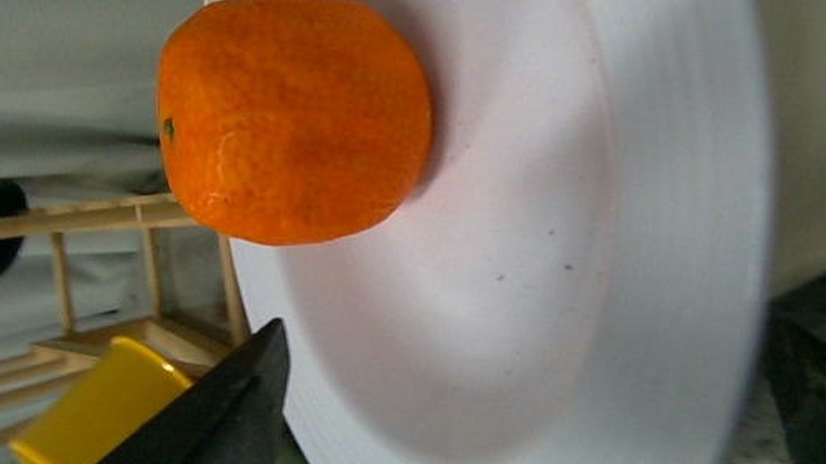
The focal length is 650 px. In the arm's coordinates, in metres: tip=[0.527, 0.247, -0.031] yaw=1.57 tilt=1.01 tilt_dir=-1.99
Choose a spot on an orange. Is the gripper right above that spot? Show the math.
Orange: at (295, 108)
Going straight down, the gripper lands at: (621, 305)
Error right in the picture ≈ -0.074 m
Error up in the picture ≈ 0.031 m
Picture right, in the arm's axes = (cos(yaw), sin(yaw)) = (cos(1.57), sin(1.57)) = (0.001, 1.000)
Picture up, in the arm's axes = (-sin(yaw), cos(yaw)) = (-1.000, 0.001)
Move = error right * picture right + error up * picture up = -0.074 * (0.001, 1.000) + 0.031 * (-1.000, 0.001) = (-0.031, -0.074) m
New position = tip + move = (0.527, 0.247) + (-0.031, -0.074) = (0.496, 0.173) m
Length of the move = sqrt((-0.031)^2 + (-0.074)^2) = 0.080 m
Lined up (within 0.02 m)? 0.080 >= 0.02, so no
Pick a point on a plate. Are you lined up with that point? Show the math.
Plate: at (523, 354)
Going straight down, the gripper lands at: (621, 305)
Error right in the picture ≈ -0.043 m
Error up in the picture ≈ -0.029 m
Picture right, in the arm's axes = (cos(yaw), sin(yaw)) = (cos(1.57), sin(1.57)) = (0.001, 1.000)
Picture up, in the arm's axes = (-sin(yaw), cos(yaw)) = (-1.000, 0.001)
Move = error right * picture right + error up * picture up = -0.043 * (0.001, 1.000) + (-0.029) * (-1.000, 0.001) = (0.029, -0.043) m
New position = tip + move = (0.527, 0.247) + (0.029, -0.043) = (0.556, 0.204) m
Length of the move = sqrt(0.029^2 + (-0.043)^2) = 0.052 m
Lined up (within 0.02 m)? 0.052 >= 0.02, so no
